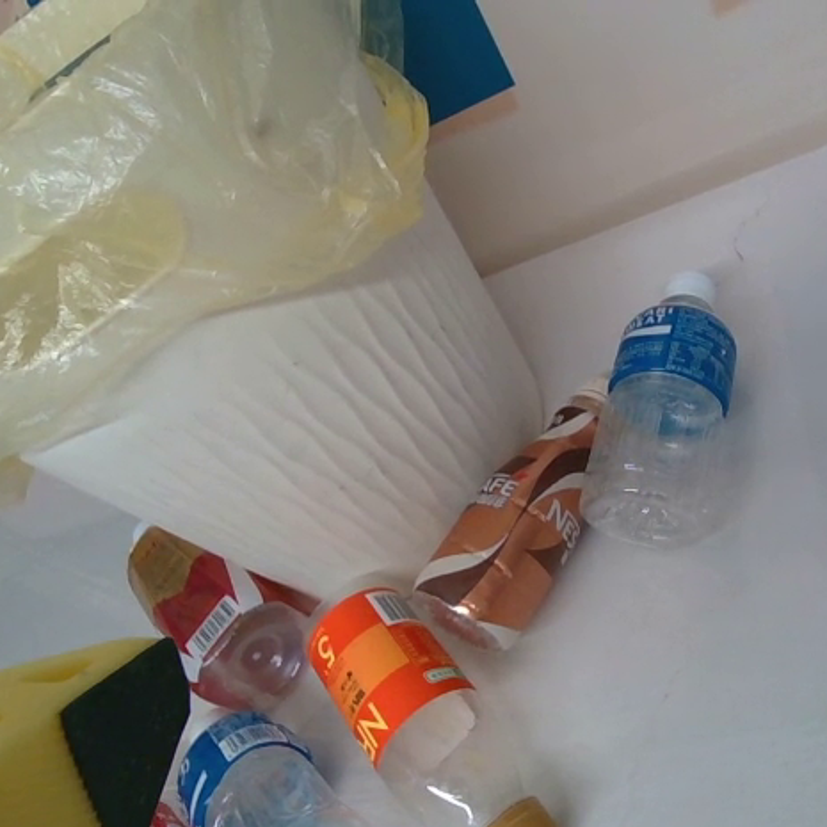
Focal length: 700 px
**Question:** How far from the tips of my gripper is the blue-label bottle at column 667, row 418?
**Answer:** around 27.1 centimetres

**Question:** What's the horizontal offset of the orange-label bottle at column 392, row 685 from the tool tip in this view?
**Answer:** left: 5.8 centimetres

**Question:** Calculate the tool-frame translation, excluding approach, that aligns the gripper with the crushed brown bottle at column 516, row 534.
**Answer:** left: 0.1 centimetres, then down: 13.0 centimetres

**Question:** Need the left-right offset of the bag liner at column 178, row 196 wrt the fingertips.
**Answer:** left: 10.5 centimetres

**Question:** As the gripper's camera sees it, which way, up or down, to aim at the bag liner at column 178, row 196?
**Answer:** up

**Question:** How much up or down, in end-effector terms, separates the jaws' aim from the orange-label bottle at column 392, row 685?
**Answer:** down: 17.8 centimetres

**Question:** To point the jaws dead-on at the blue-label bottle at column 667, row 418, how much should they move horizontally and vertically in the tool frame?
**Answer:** right: 7.4 centimetres, then down: 8.2 centimetres

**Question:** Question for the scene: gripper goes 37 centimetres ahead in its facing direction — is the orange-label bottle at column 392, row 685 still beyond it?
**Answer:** no

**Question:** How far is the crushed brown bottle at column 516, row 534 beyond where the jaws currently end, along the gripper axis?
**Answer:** around 21.5 centimetres

